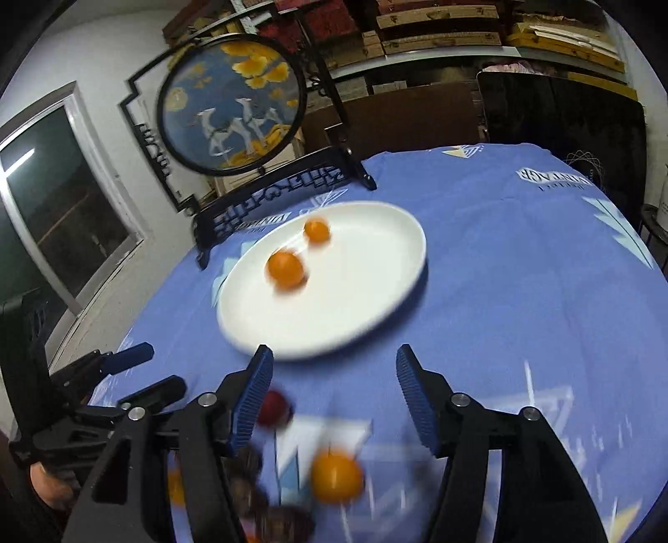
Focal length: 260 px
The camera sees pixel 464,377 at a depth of 174 millimetres.
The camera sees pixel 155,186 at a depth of 1101 millimetres.
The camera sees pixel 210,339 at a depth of 308 millimetres.
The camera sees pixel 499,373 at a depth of 163 millimetres.
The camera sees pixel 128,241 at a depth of 1055 millimetres.
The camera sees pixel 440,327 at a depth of 215 millimetres.
